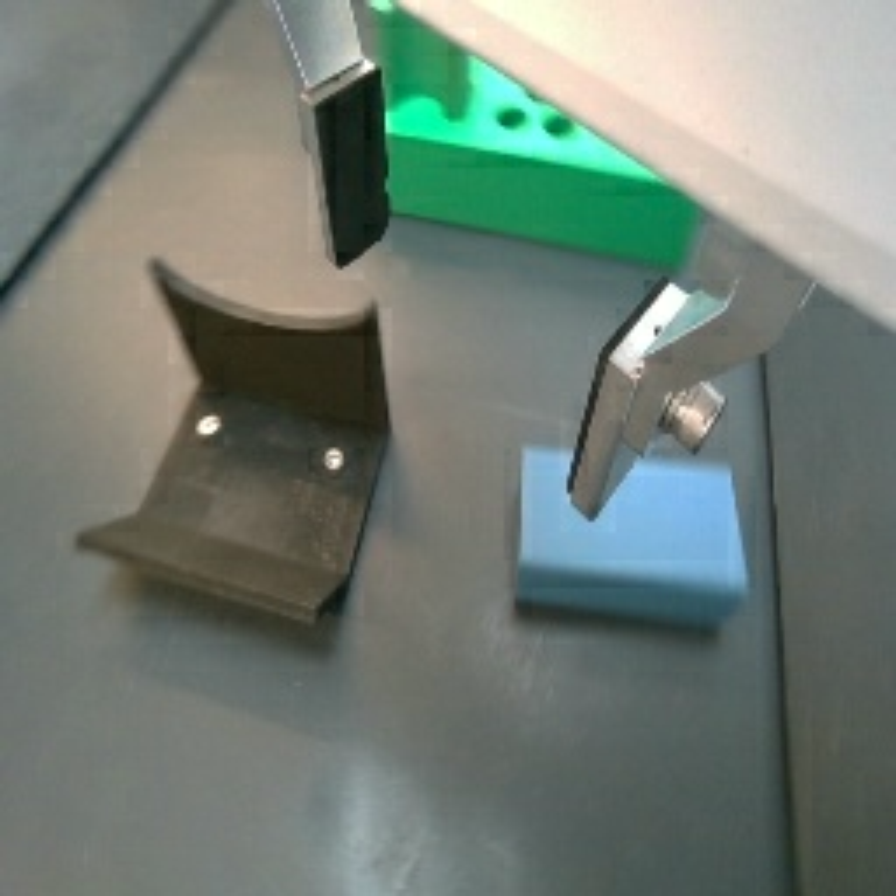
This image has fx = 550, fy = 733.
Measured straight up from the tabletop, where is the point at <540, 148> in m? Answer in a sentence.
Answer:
It's 0.05 m up.
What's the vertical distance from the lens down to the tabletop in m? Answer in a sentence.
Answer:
It's 0.26 m up.
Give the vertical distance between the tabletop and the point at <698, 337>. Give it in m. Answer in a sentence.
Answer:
It's 0.18 m up.
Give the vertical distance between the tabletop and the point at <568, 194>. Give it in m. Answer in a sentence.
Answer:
It's 0.03 m up.
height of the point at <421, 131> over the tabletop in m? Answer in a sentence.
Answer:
It's 0.05 m up.
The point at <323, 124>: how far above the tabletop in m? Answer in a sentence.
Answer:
It's 0.18 m up.
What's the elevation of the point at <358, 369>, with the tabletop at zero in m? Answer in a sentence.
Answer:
Its height is 0.04 m.
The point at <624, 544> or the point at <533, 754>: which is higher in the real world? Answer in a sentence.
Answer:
It's the point at <624, 544>.
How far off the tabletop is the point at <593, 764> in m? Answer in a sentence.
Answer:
Its height is 0.00 m.
